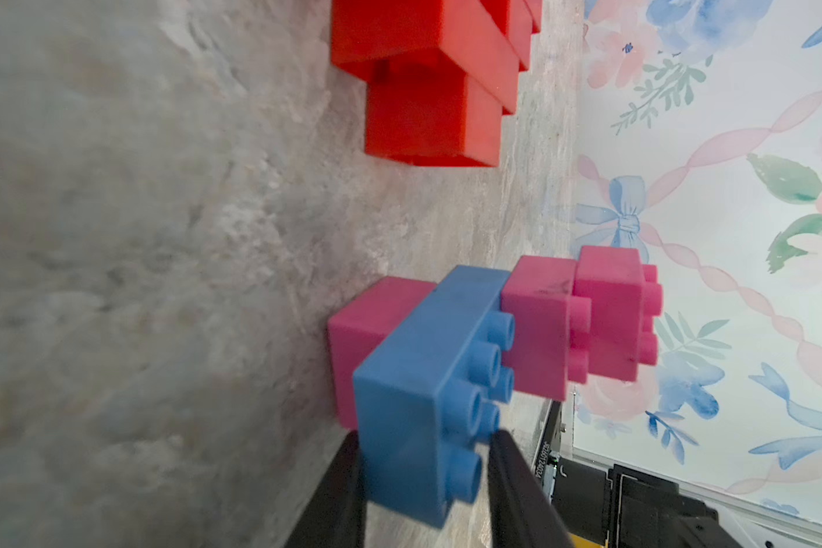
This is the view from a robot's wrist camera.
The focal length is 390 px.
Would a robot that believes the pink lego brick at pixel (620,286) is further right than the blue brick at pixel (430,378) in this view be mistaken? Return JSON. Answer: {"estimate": "no"}
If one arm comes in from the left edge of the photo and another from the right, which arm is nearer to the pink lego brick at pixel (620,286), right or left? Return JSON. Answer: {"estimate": "right"}
